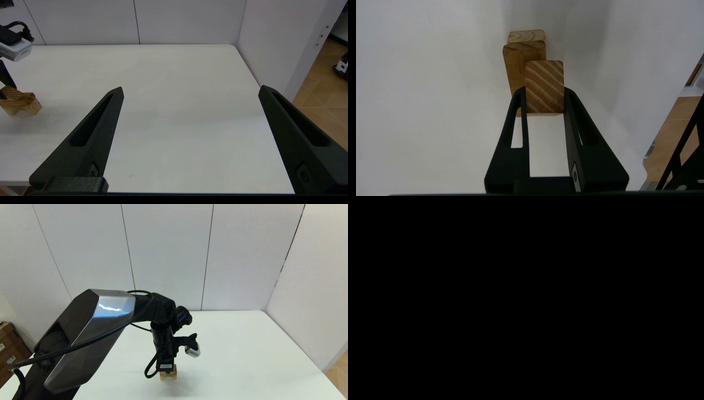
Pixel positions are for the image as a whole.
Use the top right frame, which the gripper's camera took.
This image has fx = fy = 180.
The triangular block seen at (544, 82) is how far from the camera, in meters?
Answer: roughly 0.109 meters
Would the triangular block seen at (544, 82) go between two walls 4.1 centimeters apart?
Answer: yep
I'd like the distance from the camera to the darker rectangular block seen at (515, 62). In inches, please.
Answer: roughly 4.5 inches
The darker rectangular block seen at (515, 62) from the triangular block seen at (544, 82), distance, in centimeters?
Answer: roughly 2.4 centimeters
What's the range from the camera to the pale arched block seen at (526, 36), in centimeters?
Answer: roughly 13.3 centimeters
